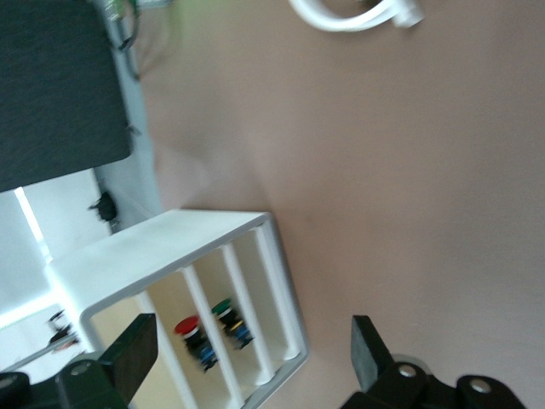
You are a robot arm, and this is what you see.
Prompt: what's the forward distance to the white curved bracket at x=405, y=13 from the fingertips along the gripper's pointing direction
Use centimetres.
Response: 12 cm

Prompt: The gripper needs to line up with the white curved bracket at x=405, y=13; what side-to-side move does that take? Use centimetres.
Response: 12 cm right

Prompt: From the jaws, how far left or right is the red cap at x=186, y=325? Use centimetres.
Response: 12 cm left

Prompt: How much more must the gripper move forward for its fingers to be level with the red cap at x=186, y=325? Use centimetres.
Response: 32 cm

Prompt: Work out whether, in its camera frame, the gripper shifts up or down to point straight at the white curved bracket at x=405, y=13.
Response: Up

